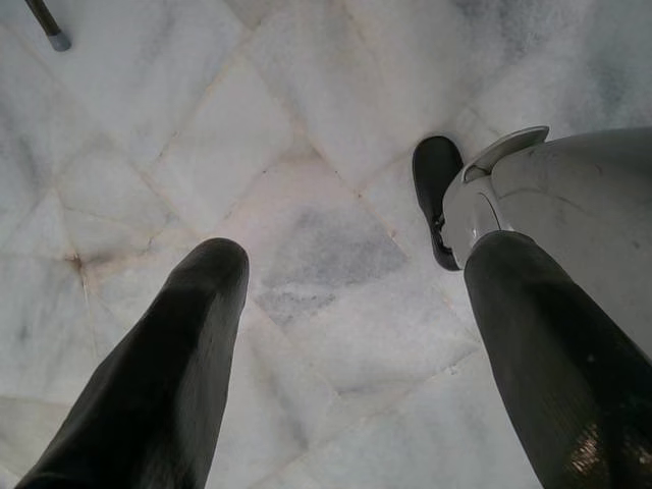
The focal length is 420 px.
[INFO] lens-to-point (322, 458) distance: 69.4 centimetres
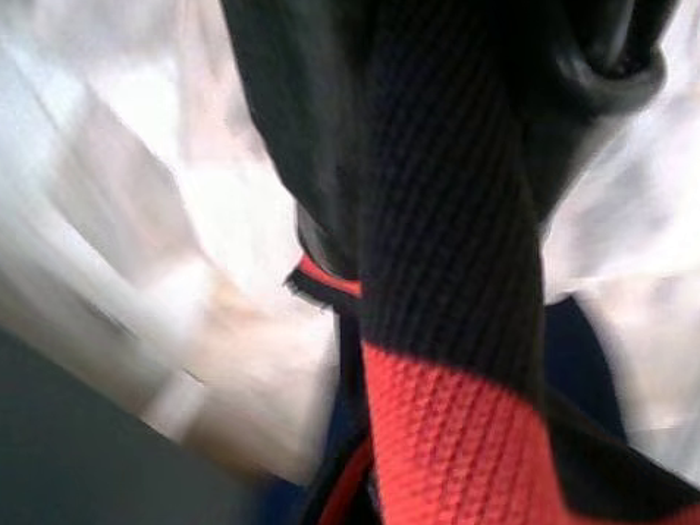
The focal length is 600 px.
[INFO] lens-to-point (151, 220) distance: 107.5 centimetres
